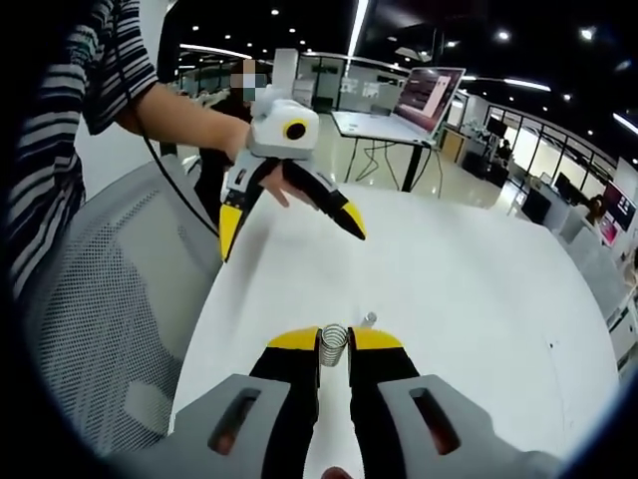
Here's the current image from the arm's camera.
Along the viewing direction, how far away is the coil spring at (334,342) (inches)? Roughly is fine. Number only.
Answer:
5
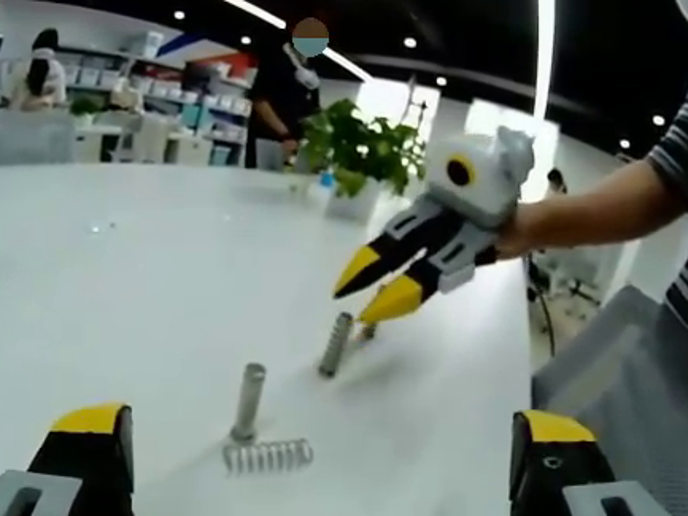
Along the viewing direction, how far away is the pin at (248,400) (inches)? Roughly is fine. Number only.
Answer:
7
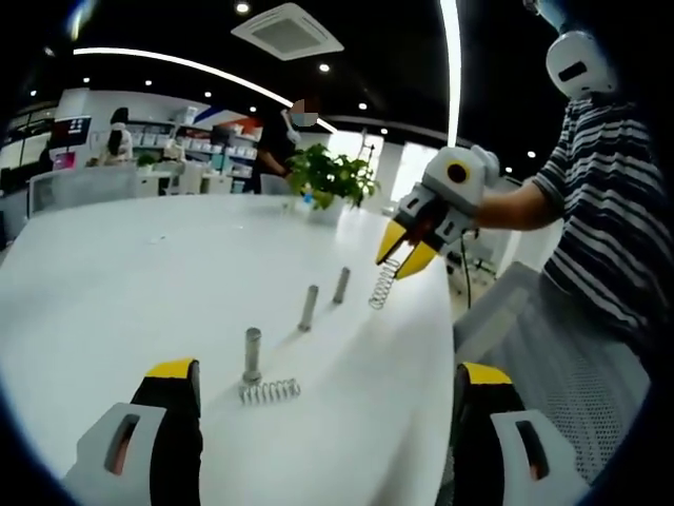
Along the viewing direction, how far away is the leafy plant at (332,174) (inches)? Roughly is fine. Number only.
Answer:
33
